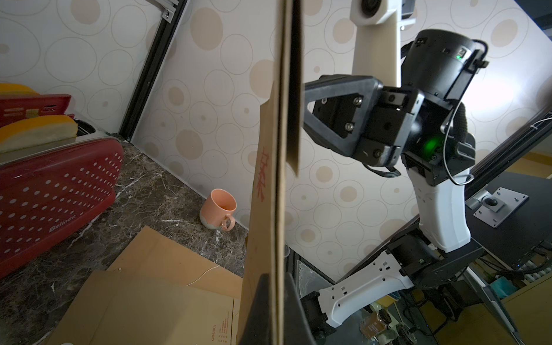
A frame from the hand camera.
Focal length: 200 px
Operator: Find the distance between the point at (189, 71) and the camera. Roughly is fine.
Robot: 0.65 metres
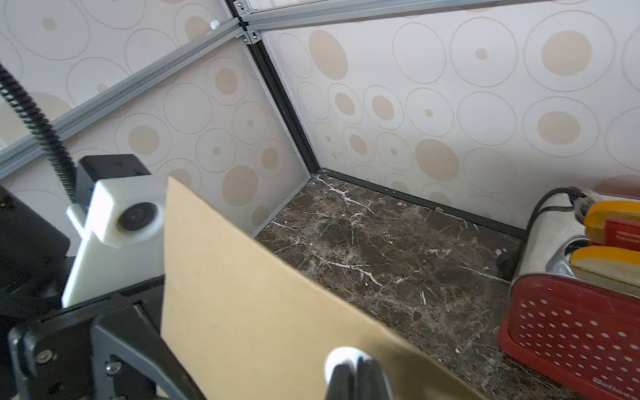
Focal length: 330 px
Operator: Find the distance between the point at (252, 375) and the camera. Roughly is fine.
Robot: 0.14 metres
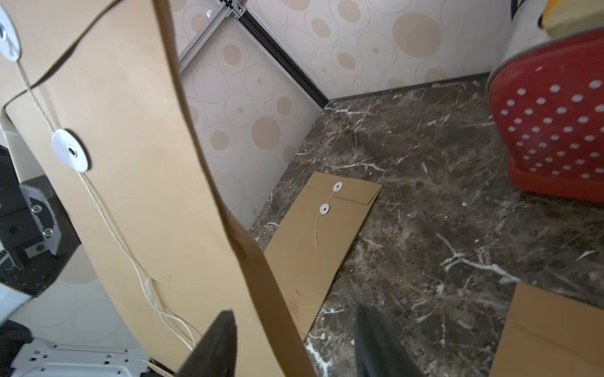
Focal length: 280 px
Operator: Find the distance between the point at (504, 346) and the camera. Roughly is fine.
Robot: 0.31 metres
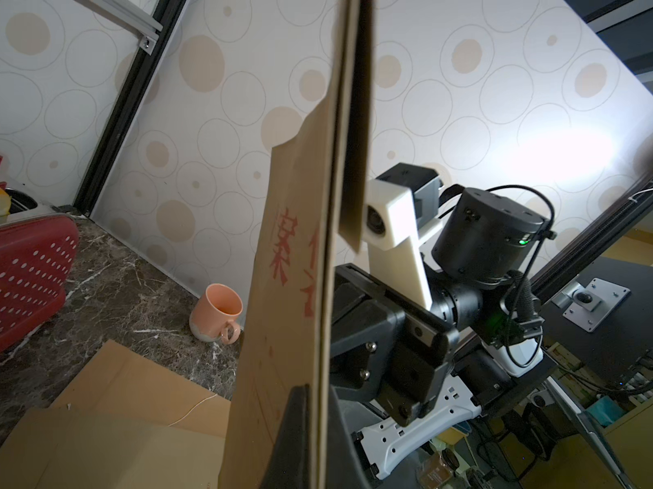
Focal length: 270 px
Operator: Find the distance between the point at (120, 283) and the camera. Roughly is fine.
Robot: 0.55 metres
